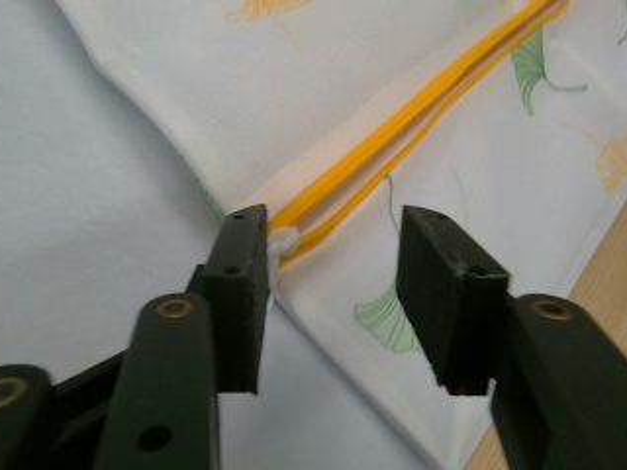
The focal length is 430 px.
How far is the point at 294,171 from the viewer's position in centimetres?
14.8

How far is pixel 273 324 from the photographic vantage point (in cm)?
12.6

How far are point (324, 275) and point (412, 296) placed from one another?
1.91 inches

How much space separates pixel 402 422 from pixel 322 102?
118 mm

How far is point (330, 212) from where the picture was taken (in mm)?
150

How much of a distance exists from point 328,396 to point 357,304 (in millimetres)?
31

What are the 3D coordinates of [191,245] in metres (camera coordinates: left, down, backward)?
(0.038, 0.003, -0.129)

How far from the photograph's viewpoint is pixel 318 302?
0.135m

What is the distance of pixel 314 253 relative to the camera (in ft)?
0.461

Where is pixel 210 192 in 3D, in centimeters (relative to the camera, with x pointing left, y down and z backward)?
(3.2, -1.3, -13.0)

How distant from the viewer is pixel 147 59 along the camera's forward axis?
136 millimetres

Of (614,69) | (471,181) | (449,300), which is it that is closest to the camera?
(449,300)

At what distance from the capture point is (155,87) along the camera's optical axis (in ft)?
0.439

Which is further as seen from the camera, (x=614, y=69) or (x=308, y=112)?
(x=614, y=69)

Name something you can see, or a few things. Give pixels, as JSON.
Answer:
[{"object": "band", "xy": [406, 108]}]

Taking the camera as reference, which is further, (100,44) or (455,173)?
(455,173)

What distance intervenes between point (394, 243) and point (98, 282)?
102 millimetres

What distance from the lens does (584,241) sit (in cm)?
21.1
